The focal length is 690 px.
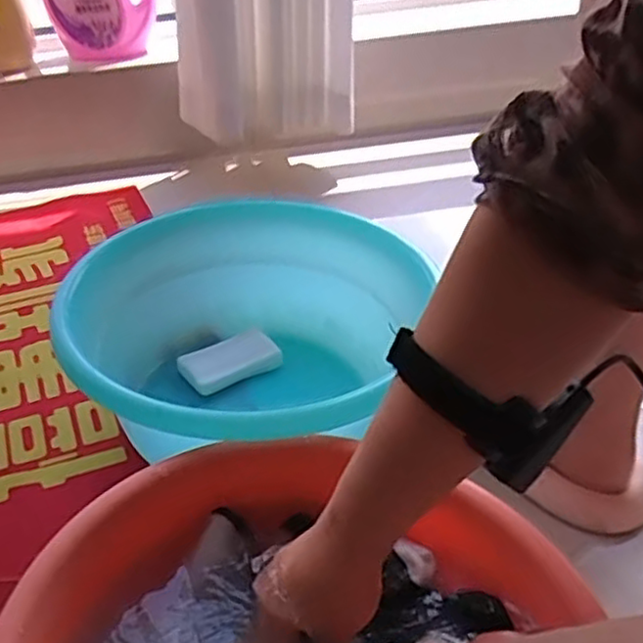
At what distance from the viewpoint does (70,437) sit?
0.71 metres

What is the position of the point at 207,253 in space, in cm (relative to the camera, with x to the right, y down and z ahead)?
(-13.8, -8.1, 82.3)

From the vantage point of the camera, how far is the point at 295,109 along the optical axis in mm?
1163

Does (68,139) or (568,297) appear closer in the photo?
(568,297)

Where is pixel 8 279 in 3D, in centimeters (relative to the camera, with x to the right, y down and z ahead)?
(-47.4, -6.4, 99.3)

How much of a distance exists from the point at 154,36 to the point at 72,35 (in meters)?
0.15

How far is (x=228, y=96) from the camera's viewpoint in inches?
43.76

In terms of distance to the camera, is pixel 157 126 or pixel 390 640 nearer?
pixel 390 640

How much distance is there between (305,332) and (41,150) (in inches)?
31.59

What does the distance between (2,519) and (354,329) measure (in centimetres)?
45.2

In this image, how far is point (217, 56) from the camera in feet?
3.53

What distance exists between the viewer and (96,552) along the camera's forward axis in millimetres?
468

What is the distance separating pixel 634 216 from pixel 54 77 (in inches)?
46.64

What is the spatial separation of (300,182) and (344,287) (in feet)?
1.57

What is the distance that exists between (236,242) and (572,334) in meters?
0.54

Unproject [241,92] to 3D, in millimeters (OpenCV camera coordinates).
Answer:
(-132, -365, 1116)

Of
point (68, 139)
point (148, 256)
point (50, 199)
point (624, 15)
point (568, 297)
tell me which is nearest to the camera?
point (624, 15)

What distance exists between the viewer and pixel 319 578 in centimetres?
40.8

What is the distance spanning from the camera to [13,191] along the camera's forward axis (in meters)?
1.25

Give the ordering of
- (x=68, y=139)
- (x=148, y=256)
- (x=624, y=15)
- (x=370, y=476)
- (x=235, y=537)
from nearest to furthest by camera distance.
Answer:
1. (x=624, y=15)
2. (x=370, y=476)
3. (x=235, y=537)
4. (x=148, y=256)
5. (x=68, y=139)

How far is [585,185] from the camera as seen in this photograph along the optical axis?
299 mm

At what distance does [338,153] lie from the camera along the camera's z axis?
4.428 feet

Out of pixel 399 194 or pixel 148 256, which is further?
pixel 399 194
